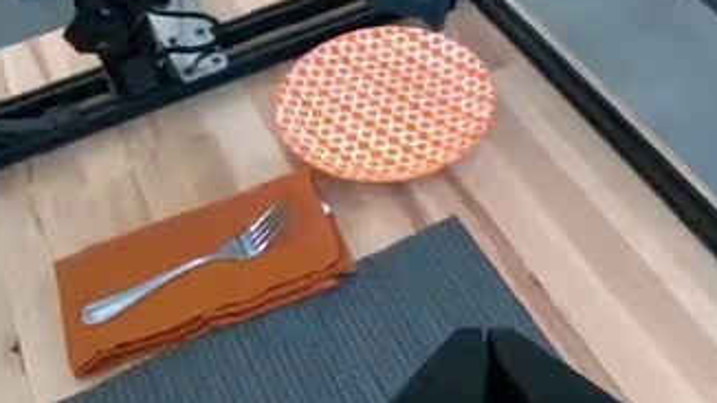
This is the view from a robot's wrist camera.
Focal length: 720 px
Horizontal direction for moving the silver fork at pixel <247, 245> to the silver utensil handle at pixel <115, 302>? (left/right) Left.
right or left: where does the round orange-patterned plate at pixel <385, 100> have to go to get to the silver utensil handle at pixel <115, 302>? Left.
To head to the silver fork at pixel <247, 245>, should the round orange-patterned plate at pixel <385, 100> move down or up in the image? Down.
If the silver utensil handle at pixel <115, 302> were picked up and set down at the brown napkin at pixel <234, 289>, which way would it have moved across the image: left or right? Right.
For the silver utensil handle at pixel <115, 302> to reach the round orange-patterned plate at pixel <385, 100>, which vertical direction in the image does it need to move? Up.
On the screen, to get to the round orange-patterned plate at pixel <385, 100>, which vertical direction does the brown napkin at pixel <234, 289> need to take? Up.
